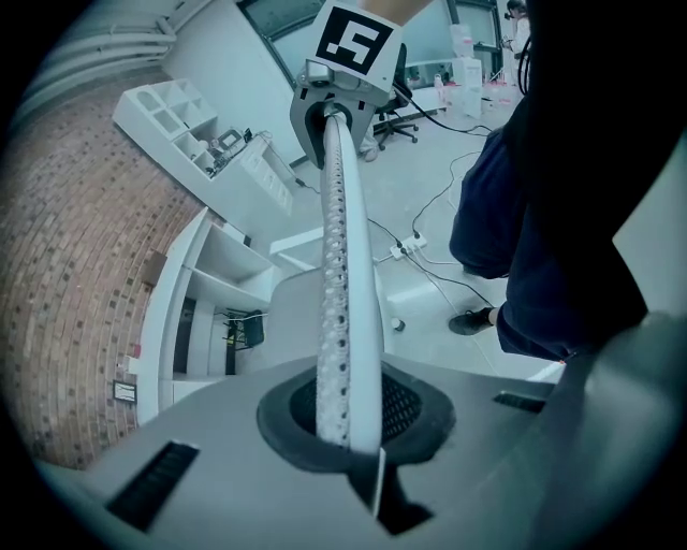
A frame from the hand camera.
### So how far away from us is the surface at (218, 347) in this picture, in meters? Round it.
0.96 m

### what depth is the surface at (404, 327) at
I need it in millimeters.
764 mm

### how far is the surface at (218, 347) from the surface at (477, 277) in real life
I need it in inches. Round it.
69 in

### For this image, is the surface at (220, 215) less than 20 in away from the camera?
No

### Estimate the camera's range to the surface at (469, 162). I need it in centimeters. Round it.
105 cm

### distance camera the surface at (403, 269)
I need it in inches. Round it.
36 in

